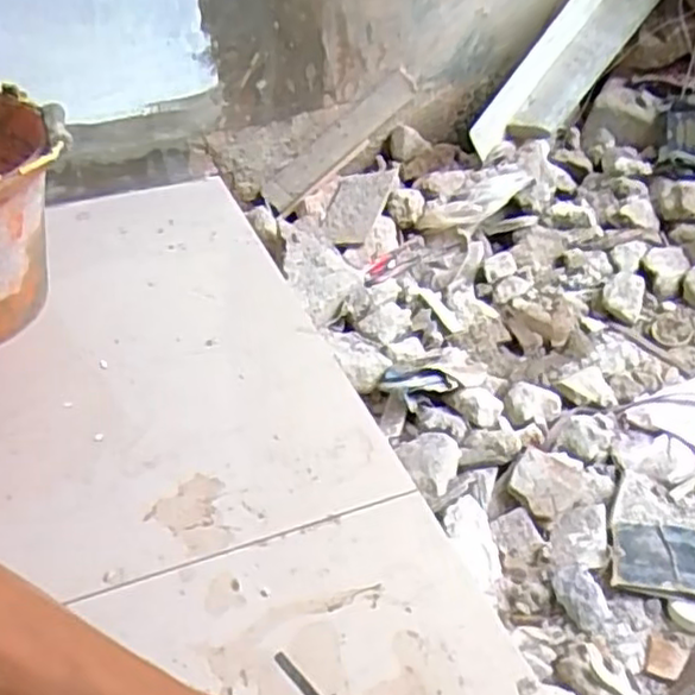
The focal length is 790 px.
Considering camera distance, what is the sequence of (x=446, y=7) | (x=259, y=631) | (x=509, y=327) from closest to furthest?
(x=259, y=631), (x=509, y=327), (x=446, y=7)

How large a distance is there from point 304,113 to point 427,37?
8.19 inches

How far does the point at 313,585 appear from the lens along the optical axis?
24.19 inches

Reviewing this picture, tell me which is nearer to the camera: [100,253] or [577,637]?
[577,637]

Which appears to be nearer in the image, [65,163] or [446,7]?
[65,163]

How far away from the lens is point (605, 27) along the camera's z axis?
1124 millimetres

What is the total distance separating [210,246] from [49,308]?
215mm

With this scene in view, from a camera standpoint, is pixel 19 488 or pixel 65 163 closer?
pixel 19 488

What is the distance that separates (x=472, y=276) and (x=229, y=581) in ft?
1.830

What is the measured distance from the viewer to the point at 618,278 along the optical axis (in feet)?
3.176

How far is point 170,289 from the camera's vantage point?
0.921 meters

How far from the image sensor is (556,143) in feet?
3.861

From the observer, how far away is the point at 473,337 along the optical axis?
953mm

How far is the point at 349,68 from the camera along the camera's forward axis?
1.103 meters

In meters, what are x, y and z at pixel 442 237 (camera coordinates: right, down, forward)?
(0.130, -0.151, 1.088)

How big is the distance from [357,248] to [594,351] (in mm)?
345

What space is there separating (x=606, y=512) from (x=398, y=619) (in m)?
0.267

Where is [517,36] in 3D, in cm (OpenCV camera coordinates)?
(26.1, -47.8, 121.2)

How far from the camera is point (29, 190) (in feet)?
2.399

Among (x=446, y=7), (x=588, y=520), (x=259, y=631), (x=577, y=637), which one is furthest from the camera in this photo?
(x=446, y=7)

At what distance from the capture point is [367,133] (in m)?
1.183

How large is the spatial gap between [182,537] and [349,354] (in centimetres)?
33.4

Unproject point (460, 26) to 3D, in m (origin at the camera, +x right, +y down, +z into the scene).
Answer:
(0.163, -0.465, 1.141)
